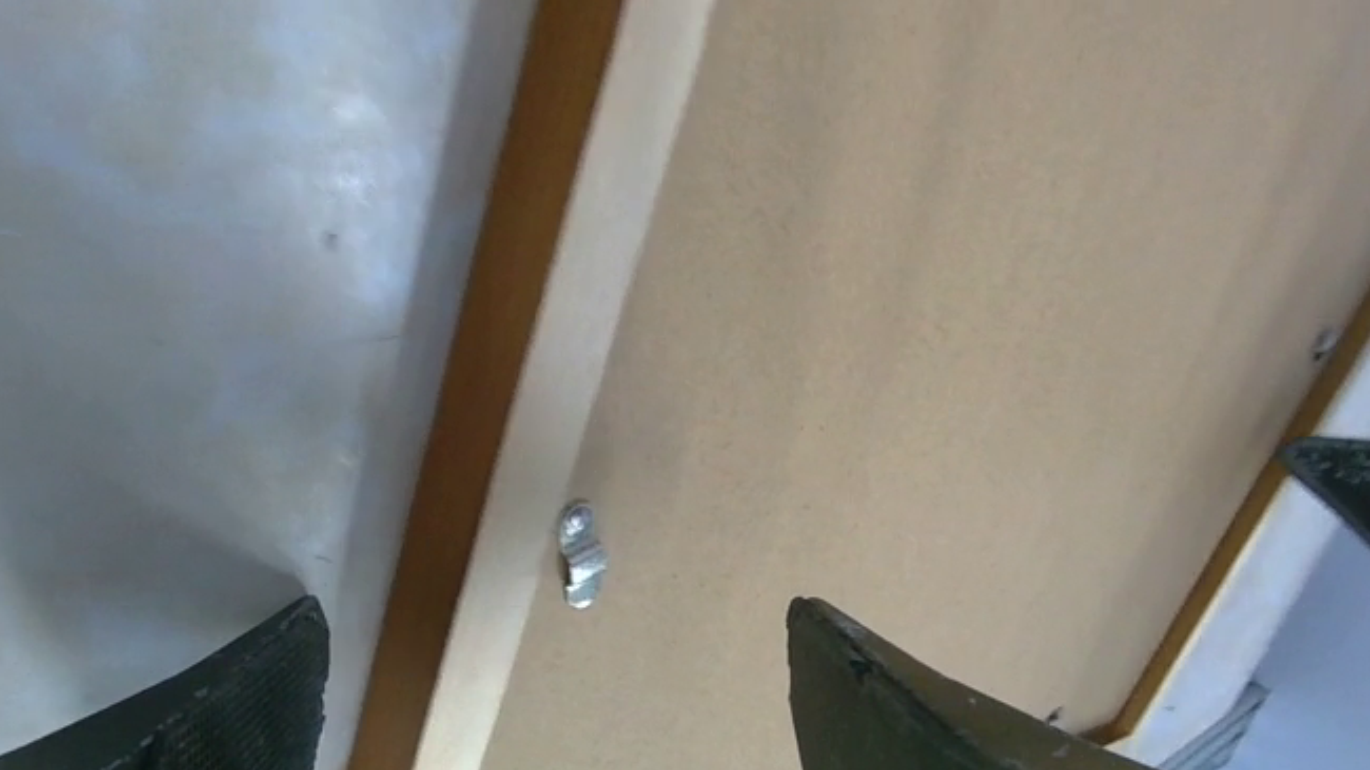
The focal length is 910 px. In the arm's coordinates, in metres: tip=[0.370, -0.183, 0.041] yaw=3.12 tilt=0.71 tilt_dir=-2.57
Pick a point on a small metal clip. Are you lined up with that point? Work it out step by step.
Small metal clip: at (578, 536)
Where the gripper would land if lowered straight down: (523, 593)
Offset right in the image ≈ 0.016 m
Offset up in the image ≈ 0.002 m
Image right, in the arm's axes = (cos(yaw), sin(yaw)) = (cos(3.12), sin(3.12)) = (-1.000, 0.022)
Image up, in the arm's axes = (-sin(yaw), cos(yaw)) = (-0.022, -1.000)
Move = offset right * image right + offset up * image up = 0.016 * (-1.000, 0.022) + 0.002 * (-0.022, -1.000) = (-0.016, -0.002) m
New position = tip + move = (0.370, -0.183) + (-0.016, -0.002) = (0.354, -0.185) m
Length of the move = sqrt((-0.016)^2 + (-0.002)^2) = 0.016 m
Lined up (within 0.02 m)? 0.016 < 0.02, so yes
